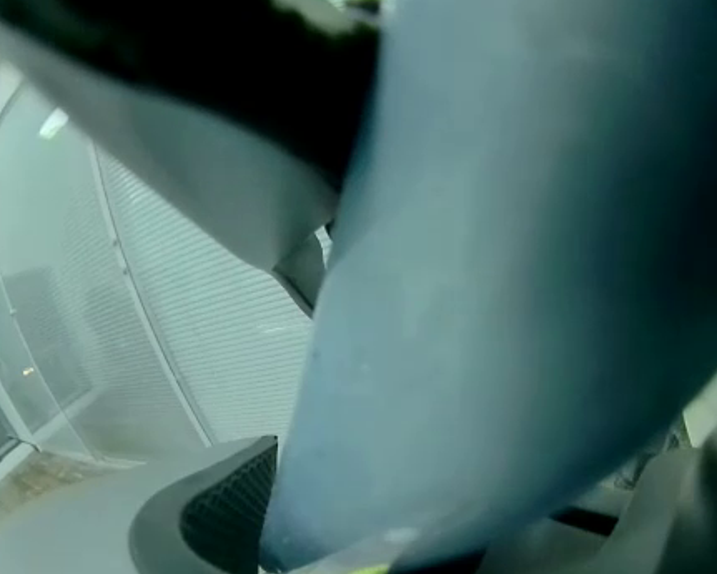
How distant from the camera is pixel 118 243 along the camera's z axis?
0.665 meters

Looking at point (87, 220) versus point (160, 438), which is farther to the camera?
point (160, 438)

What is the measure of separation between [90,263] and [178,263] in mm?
483

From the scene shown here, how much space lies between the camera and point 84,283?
0.687 m

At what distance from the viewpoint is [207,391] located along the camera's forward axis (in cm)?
83.2

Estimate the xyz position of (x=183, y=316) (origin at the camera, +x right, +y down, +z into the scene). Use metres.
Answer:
(-0.620, 0.098, 0.753)

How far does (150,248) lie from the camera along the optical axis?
0.687 metres

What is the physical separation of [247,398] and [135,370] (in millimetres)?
561

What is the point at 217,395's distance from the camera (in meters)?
0.837

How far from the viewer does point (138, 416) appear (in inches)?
33.84

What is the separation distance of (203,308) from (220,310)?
66 millimetres

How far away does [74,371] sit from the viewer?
786 millimetres

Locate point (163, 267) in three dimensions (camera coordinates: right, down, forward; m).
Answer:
(-0.664, -0.087, 0.706)

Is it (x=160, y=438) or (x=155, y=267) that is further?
(x=160, y=438)

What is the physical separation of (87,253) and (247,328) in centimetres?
79.0

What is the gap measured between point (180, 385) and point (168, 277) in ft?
1.543

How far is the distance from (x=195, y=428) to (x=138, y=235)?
0.883 metres

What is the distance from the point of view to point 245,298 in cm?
75.2

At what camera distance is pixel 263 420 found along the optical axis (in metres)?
0.870

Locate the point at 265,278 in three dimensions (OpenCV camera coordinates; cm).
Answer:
(-28.6, -3.0, 74.2)

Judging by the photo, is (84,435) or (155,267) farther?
(84,435)
